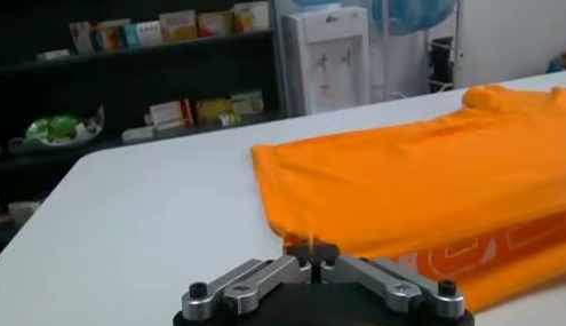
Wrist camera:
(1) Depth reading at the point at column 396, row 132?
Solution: 0.50 meters
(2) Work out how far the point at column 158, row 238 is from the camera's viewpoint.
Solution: 0.36 meters
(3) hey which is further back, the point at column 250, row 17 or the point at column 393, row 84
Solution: the point at column 393, row 84
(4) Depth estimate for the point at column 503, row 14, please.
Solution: 1.97 meters
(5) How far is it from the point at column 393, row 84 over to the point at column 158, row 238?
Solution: 1.90 meters
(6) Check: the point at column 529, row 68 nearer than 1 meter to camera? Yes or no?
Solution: no
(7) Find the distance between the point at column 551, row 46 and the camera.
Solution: 2.09 meters
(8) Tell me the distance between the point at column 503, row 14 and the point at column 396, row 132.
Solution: 1.96 meters
